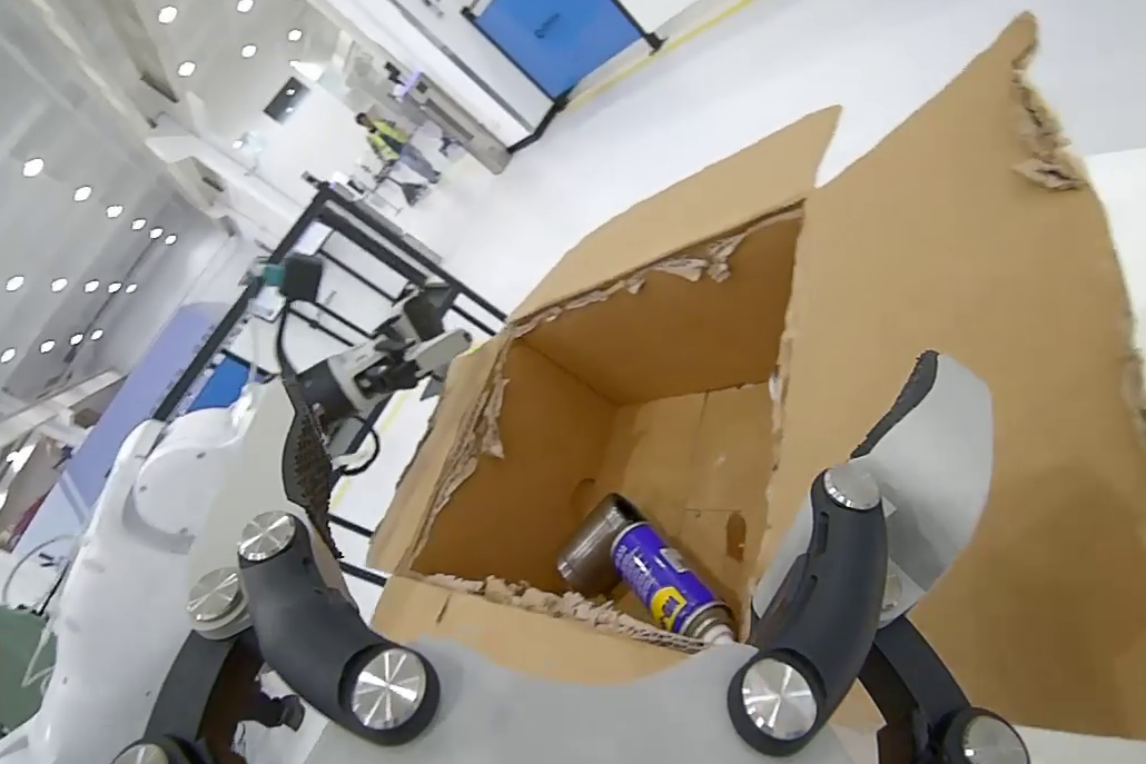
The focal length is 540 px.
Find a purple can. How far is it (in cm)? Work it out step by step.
Location: (655, 568)
Edges: (648, 610), (692, 571)
Size in pixels = √((692 − 648)² + (610 − 571)²) = 59 px
Physical size ≈ 3.9 cm
Distance = focal length × physical size ÷ size in pixels = 540 × 3.9 ÷ 59 = 35.7 cm
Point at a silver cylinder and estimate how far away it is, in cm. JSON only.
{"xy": [585, 561], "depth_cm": 42.1}
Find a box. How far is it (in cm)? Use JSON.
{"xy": [719, 340], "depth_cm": 42.0}
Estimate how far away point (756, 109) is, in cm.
219.7
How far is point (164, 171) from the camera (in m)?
5.357
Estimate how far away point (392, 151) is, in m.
4.941
